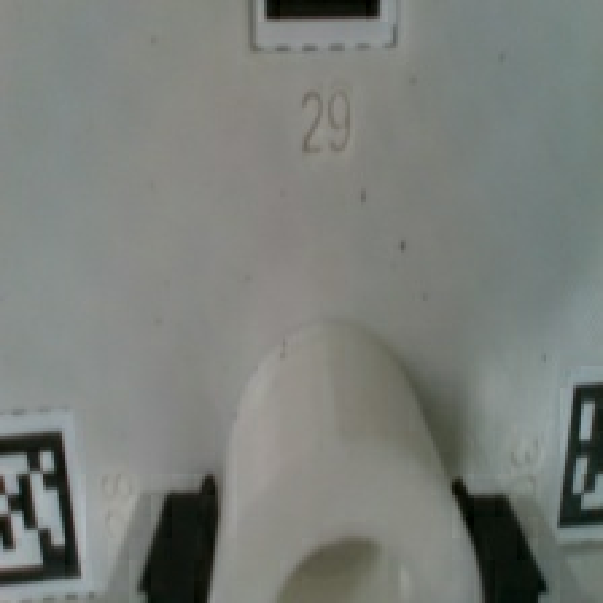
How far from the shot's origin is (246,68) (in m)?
0.071

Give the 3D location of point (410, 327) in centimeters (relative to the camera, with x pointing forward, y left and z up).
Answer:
(8.2, -2.0, -0.3)

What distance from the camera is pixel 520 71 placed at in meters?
0.074

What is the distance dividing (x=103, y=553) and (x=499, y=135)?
0.089 metres

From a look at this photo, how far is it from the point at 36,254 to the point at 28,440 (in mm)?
21

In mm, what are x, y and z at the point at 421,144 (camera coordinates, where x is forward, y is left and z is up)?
(75, -20, 15)

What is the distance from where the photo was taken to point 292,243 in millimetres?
77

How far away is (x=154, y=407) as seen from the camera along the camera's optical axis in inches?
3.21

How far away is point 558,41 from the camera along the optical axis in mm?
75

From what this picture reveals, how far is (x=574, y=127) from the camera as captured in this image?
0.253 feet

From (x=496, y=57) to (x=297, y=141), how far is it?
0.116 ft

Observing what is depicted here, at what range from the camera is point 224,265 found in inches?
3.05

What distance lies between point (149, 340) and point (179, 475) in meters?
0.017

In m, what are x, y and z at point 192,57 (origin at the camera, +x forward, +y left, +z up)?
(0.070, 0.019, 0.022)

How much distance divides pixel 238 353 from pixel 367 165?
0.102 feet

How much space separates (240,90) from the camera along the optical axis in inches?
2.83

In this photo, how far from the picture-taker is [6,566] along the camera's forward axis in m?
0.086

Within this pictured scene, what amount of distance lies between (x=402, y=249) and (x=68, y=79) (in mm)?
60
